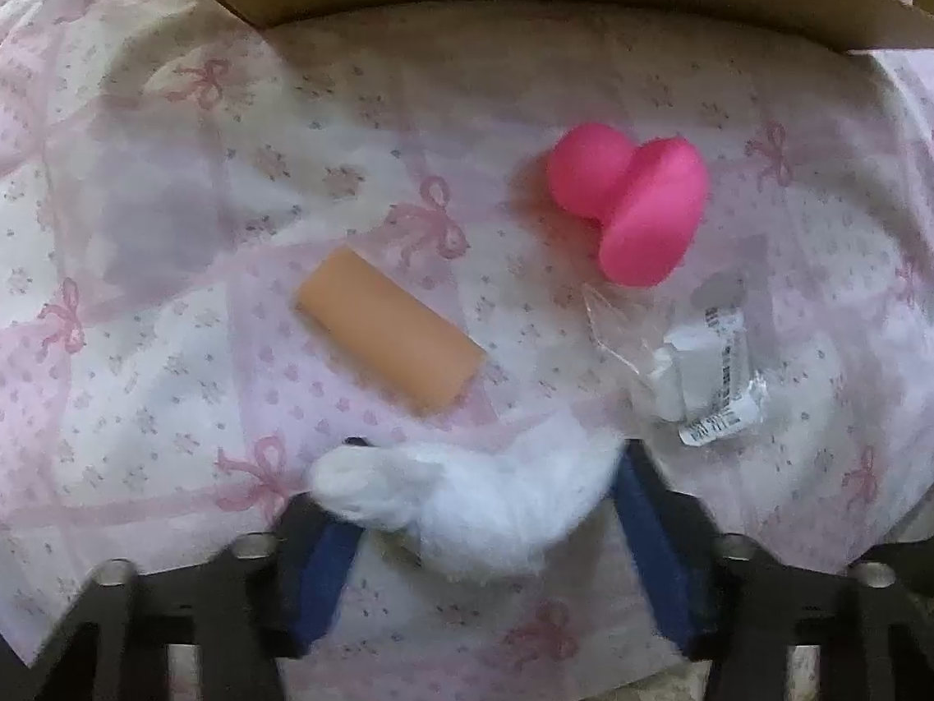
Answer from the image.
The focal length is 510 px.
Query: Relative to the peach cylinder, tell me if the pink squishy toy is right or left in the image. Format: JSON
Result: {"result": "right"}
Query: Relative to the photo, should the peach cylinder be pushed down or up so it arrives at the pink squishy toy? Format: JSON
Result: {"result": "up"}
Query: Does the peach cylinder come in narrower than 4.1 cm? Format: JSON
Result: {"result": true}
